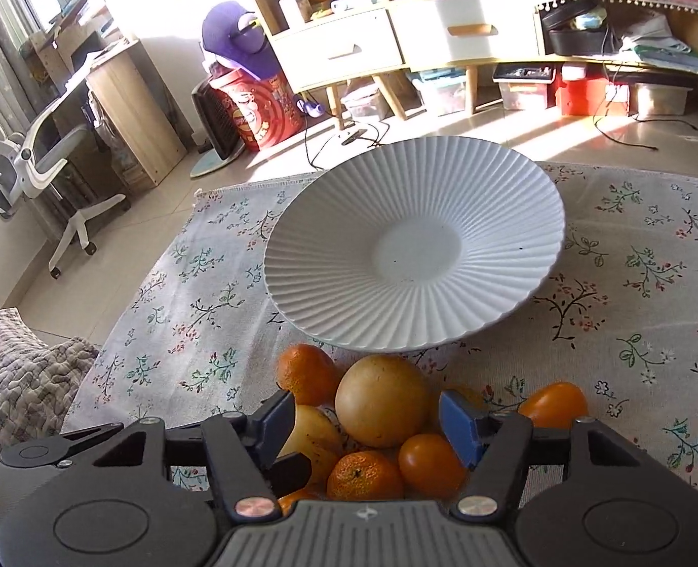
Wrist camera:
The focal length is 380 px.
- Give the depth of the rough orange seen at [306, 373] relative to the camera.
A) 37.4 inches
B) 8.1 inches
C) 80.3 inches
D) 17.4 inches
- B
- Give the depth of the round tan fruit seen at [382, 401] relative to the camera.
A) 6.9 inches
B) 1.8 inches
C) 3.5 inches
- A
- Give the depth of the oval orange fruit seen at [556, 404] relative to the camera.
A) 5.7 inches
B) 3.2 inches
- A
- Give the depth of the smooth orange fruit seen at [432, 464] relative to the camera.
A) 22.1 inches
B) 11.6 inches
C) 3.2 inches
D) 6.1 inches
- D
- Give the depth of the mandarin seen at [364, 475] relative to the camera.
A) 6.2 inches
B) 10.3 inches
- A
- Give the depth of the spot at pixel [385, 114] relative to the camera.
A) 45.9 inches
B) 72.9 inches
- A
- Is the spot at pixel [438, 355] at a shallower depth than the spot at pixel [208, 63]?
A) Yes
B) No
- A
